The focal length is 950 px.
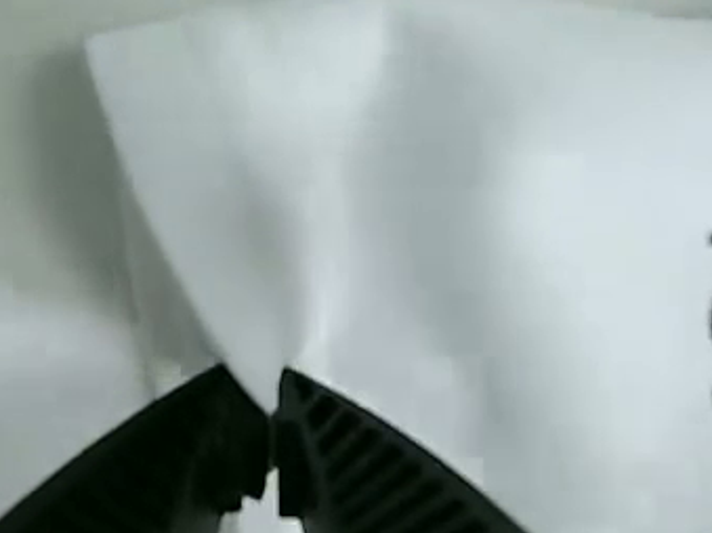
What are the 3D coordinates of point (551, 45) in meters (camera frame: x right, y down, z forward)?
(0.027, -0.031, 0.133)

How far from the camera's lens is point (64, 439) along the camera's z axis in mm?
145

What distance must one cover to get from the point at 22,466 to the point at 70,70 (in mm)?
64

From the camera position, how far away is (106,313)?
0.139 m

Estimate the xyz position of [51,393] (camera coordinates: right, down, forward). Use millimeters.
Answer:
(-46, 19, 142)

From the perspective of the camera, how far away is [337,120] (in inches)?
5.22

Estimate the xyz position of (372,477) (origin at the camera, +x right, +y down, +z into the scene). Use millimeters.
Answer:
(2, 24, 108)

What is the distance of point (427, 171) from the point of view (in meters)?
0.138

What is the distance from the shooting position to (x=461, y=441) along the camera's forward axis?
0.492 feet

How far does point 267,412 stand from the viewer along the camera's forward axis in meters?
0.139

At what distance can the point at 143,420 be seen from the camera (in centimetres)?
11.6

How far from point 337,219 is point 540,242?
3.0cm

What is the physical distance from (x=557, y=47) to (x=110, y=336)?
7.7 cm

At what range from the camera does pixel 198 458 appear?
11.0cm

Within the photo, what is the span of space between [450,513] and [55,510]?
1.63 inches

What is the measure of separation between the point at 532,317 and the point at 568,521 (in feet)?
0.120

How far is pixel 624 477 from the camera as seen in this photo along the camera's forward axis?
15.7 cm
